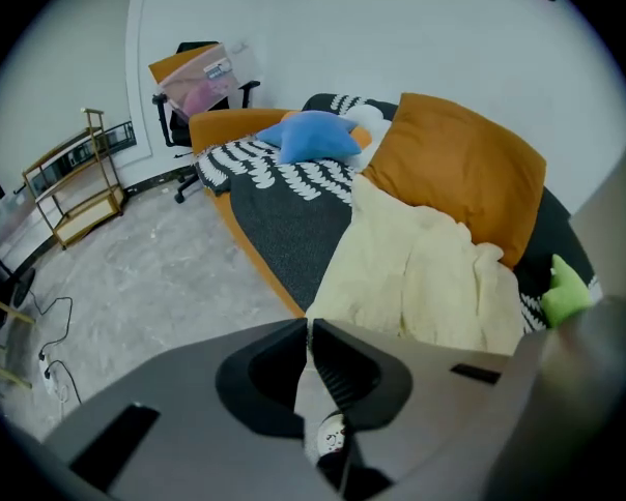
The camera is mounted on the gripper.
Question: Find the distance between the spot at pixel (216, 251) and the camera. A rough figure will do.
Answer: It's roughly 644 mm from the lens.

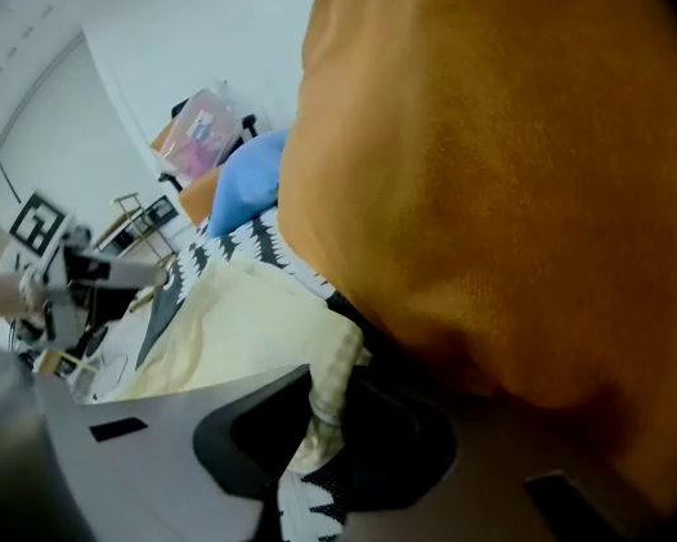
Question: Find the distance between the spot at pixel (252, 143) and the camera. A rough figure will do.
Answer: It's roughly 351 mm from the lens.

